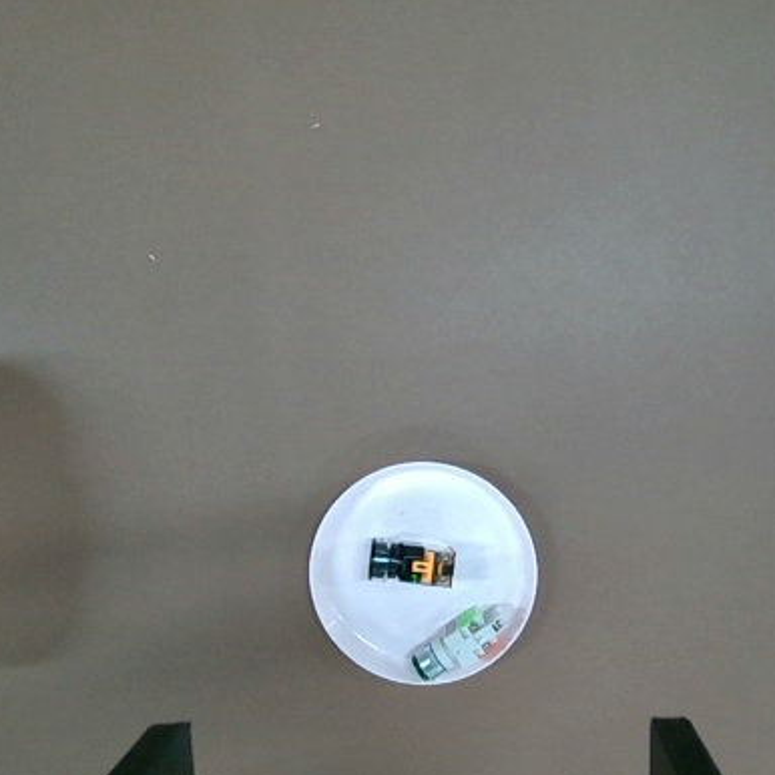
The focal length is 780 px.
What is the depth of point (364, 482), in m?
0.624
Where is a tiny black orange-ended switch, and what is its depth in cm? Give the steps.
Position in the image: (394, 559)
Edges: (371, 558), (453, 567)
Size in the image = √((453 - 371)² + (567 - 558)²) = 82 px
True size ≈ 6.5 cm
Depth = focal length · true size / size in the image = 780 · 6.5 / 82 = 61.8 cm
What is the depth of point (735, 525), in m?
0.642
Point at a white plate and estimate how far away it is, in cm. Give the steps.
Position in the image: (376, 621)
Edges: (310, 573), (537, 573)
Size in the image = 537 - 310 = 227 px
True size ≈ 18.5 cm
Depth = focal length · true size / size in the image = 780 · 18.5 / 227 = 63.6 cm
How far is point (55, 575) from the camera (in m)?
0.649
